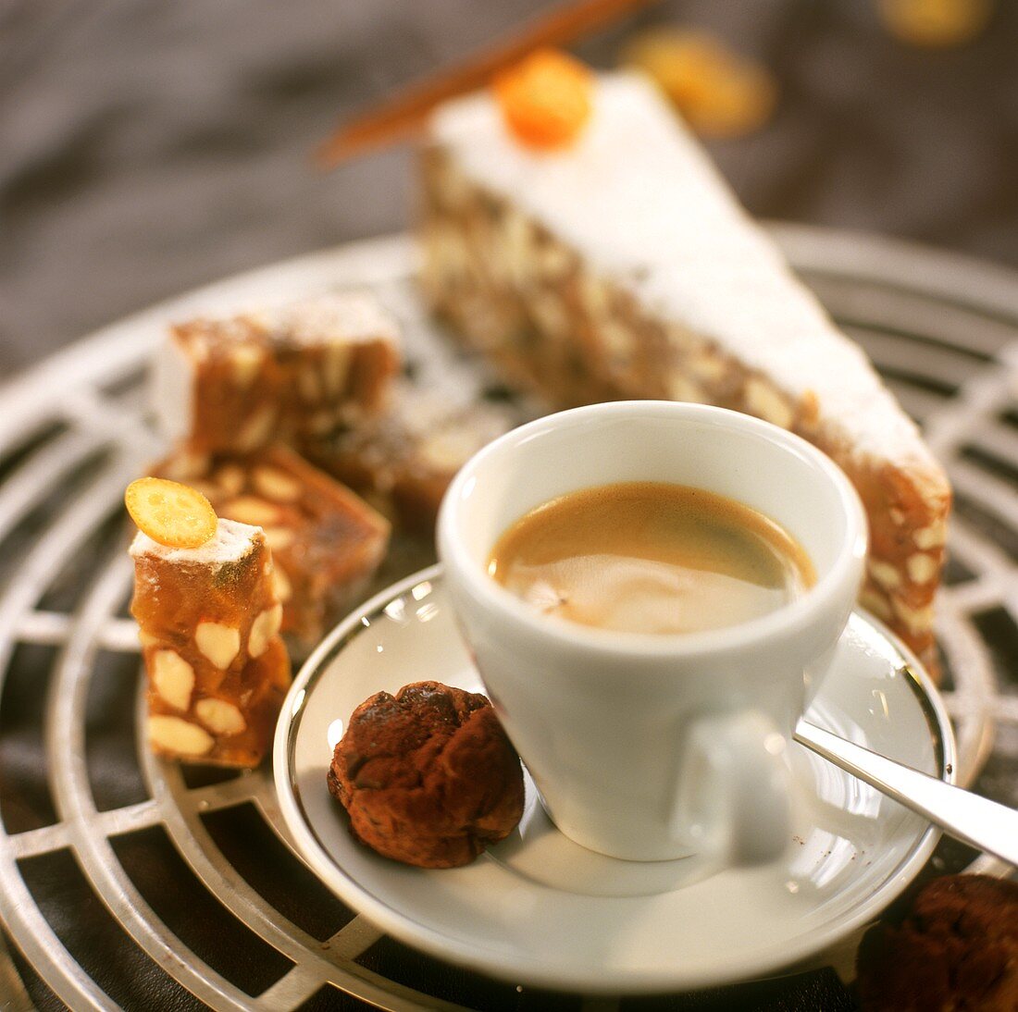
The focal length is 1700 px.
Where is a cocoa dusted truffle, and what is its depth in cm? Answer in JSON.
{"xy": [427, 775], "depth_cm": 30.0}
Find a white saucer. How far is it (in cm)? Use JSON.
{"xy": [580, 887], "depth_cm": 29.9}
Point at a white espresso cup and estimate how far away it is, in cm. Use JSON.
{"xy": [638, 690], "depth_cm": 27.4}
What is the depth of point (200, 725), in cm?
34.2
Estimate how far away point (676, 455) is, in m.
0.320
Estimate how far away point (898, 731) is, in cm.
31.9
